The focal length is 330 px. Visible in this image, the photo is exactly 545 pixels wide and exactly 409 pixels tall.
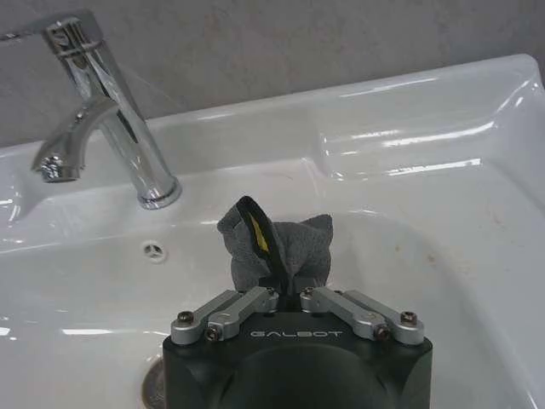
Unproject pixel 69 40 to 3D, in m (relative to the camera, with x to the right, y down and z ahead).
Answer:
(-0.157, -0.131, 0.260)

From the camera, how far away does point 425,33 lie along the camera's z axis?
0.335m

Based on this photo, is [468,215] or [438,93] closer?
[468,215]

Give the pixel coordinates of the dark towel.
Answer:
(281,245)

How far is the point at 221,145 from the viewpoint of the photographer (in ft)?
1.278

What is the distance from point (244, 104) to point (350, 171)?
0.458 feet

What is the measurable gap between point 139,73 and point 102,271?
0.738ft

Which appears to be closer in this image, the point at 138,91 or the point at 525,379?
the point at 525,379

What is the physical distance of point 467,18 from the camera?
1.068 ft

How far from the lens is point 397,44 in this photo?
342 mm

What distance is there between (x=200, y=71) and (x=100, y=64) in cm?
11.3

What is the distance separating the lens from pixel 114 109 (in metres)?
0.300

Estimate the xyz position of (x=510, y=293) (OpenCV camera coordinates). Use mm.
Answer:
(158, 57, 216)

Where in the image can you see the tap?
(106, 115)

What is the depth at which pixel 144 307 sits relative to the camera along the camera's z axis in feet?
1.265

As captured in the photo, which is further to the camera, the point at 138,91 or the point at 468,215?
the point at 138,91

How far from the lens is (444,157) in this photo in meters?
0.329

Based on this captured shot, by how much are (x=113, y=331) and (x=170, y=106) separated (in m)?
0.274

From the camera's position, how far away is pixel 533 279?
8.63 inches
